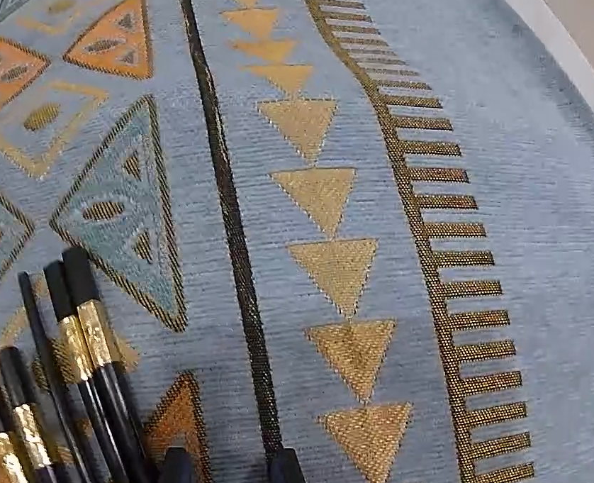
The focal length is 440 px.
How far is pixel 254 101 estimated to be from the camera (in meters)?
0.15

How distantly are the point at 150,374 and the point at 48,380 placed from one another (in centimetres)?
3.4

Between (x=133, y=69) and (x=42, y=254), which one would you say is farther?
(x=133, y=69)

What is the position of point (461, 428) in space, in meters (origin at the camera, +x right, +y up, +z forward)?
(0.055, -0.056, 0.124)

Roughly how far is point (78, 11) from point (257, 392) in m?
0.21

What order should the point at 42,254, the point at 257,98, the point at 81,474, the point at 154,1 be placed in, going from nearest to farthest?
1. the point at 81,474
2. the point at 42,254
3. the point at 257,98
4. the point at 154,1

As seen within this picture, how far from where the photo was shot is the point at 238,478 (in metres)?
0.11

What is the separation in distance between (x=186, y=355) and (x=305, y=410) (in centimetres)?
3.9

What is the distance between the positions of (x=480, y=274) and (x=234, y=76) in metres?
0.12

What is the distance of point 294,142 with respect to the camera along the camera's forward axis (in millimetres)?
151

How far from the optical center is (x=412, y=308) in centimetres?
13.6

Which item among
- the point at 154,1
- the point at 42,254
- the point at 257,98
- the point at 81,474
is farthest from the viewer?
the point at 154,1

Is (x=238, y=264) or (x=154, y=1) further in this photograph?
(x=154, y=1)

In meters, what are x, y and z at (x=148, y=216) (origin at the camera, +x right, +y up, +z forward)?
(-0.048, 0.009, 0.138)

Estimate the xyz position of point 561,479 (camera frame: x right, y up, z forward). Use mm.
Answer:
(101, -76, 121)

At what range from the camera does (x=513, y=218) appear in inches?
6.12

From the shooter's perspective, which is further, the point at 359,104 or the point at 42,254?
the point at 359,104

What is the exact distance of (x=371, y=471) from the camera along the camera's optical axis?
11.6 centimetres

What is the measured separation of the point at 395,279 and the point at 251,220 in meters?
0.05

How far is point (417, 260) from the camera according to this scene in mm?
142

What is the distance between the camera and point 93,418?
0.361ft

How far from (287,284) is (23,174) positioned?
105mm

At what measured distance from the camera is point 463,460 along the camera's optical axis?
120 mm
